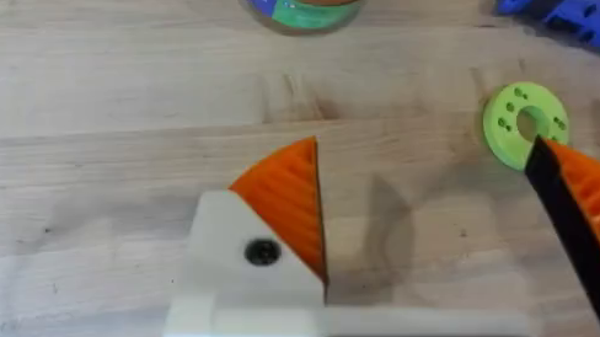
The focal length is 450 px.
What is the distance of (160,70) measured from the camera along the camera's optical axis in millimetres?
371

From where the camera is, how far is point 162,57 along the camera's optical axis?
0.372m

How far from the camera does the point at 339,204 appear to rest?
0.381 metres

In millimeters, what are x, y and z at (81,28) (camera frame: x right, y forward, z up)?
(-172, 357, 110)

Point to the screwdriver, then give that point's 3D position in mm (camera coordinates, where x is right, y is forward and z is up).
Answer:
(587, 19), at (285, 429, 148)

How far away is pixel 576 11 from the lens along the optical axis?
1.404 feet

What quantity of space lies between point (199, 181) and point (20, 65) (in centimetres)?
15.9

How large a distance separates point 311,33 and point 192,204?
182 millimetres

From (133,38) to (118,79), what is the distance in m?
0.036

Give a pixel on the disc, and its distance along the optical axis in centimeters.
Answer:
[525,123], 42.4 centimeters

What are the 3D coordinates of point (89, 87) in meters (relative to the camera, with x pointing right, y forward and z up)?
(-0.165, 0.356, 0.063)

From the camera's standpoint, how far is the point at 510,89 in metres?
0.414

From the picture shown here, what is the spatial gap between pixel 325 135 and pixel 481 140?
153 mm

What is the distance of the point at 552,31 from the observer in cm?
45.9

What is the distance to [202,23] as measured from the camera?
0.381m

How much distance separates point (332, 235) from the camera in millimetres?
378
